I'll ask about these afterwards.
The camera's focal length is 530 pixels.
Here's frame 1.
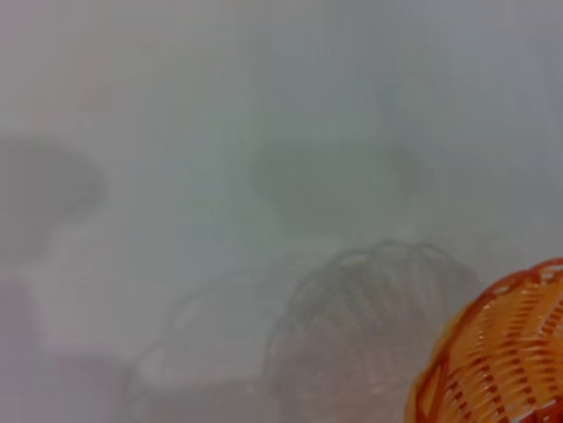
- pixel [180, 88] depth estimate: 10.2 inches.
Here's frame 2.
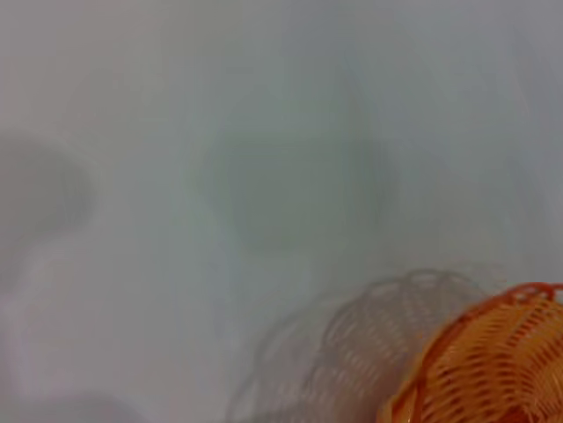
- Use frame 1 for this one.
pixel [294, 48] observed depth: 12.0 inches.
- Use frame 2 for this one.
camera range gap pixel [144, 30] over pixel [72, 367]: 1.8 inches.
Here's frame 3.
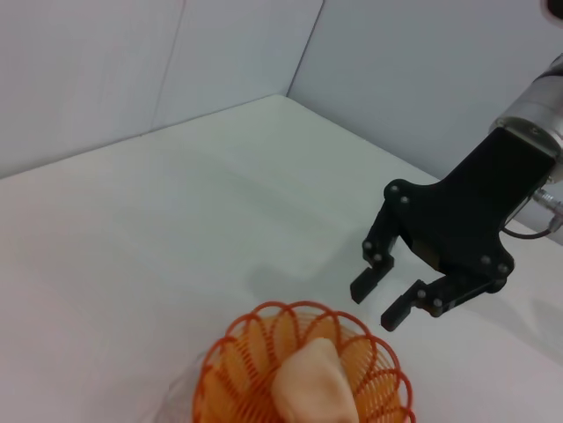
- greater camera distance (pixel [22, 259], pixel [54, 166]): Pixel [54, 166].
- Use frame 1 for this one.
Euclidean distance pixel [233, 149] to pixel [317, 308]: 3.5 inches.
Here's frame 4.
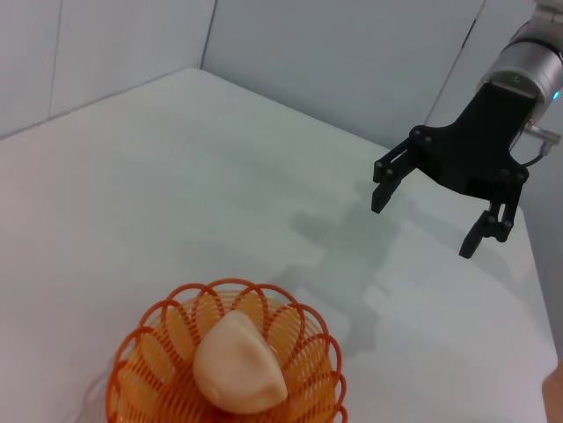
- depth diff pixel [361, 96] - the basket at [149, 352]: 20.8 inches.
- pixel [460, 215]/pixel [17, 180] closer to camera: Pixel [17, 180].
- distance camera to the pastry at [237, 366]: 12.4 inches.
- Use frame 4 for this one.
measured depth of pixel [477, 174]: 14.9 inches.
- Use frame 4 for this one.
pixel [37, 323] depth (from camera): 14.4 inches.
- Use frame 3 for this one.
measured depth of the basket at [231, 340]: 13.6 inches.
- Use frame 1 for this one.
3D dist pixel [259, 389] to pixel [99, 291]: 3.2 inches.
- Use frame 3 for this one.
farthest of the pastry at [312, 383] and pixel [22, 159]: Pixel [22, 159].
